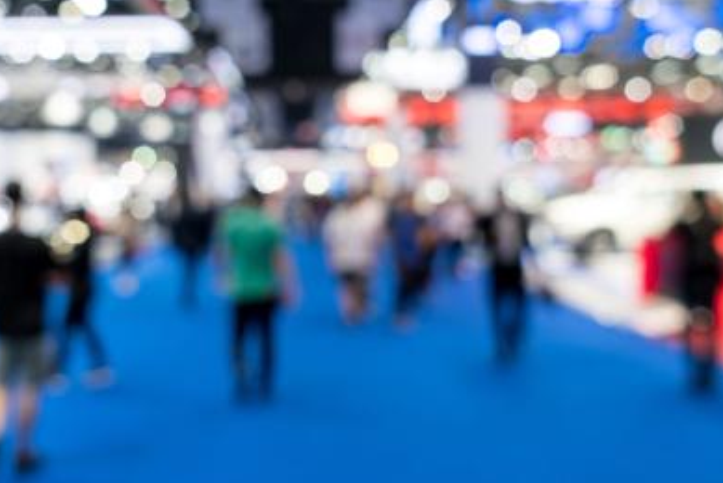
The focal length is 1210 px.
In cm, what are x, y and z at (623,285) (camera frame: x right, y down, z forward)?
(414, 68, 1958)

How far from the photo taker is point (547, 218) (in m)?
26.4

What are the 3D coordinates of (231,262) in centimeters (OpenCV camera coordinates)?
(-92, 15, 856)

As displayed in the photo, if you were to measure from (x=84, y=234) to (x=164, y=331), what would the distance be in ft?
15.2

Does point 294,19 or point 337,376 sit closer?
point 337,376

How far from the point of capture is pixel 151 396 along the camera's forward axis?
8.96m

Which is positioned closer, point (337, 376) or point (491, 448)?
point (491, 448)

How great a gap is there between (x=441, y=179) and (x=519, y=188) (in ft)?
17.9

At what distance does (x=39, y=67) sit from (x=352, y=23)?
16579mm

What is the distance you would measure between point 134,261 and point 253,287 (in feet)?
61.5

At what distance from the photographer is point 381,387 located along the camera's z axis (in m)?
9.48

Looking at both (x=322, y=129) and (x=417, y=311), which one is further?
(x=322, y=129)

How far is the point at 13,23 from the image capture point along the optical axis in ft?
89.9

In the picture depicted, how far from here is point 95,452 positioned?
701 cm

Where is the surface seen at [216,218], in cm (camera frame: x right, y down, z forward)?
(-266, -43, 2212)

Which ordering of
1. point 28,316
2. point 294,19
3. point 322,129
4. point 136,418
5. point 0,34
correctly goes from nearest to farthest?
point 28,316 < point 136,418 < point 0,34 < point 294,19 < point 322,129

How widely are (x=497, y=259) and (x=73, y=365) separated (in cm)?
384

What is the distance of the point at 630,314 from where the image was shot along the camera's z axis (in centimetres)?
1551

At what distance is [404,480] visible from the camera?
252 inches

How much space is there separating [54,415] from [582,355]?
530cm

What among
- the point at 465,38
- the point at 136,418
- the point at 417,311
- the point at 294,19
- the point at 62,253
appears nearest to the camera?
the point at 136,418

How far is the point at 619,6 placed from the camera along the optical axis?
59.8 feet

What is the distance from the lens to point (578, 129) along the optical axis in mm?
45138
